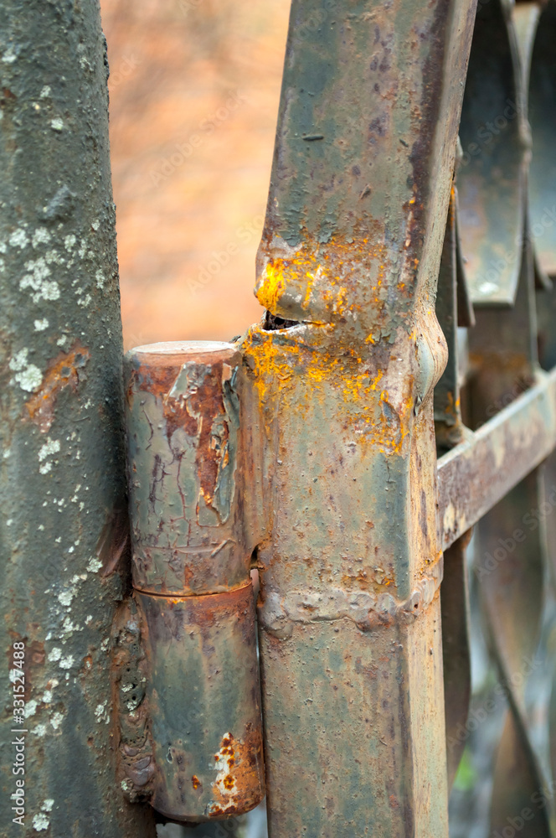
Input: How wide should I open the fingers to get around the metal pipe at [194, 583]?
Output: The breadth of the metal pipe at [194, 583] is about 3 centimetres.
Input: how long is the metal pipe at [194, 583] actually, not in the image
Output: The span of the metal pipe at [194, 583] along its longest direction is 12 centimetres.
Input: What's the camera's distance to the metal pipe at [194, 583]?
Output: In camera coordinates, the metal pipe at [194, 583] has a depth of 34 centimetres.
